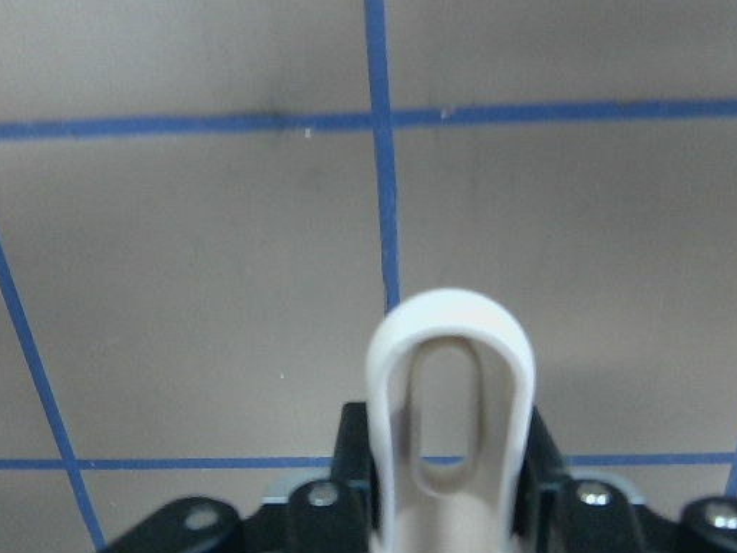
which one is more distant the surface at [557, 386] or the surface at [215, 76]
surface at [557, 386]
Depth to the surface at [15, 155], please. Measure in centimeters. Roughly is fine. Number only.
37
depth from camera for the surface at [78, 449]
Measure in centimeters. Roughly is fine. Number only.
46
What's the camera's distance to the surface at [185, 313] (centimeters)? Roughly is fine. Number only.
40
Report the depth value at the surface at [565, 449]. Measure in centimeters. Roughly is fine. Number only.
43
Depth to the surface at [568, 347], please. Measure in centimeters. Roughly is fine. Number only.
40
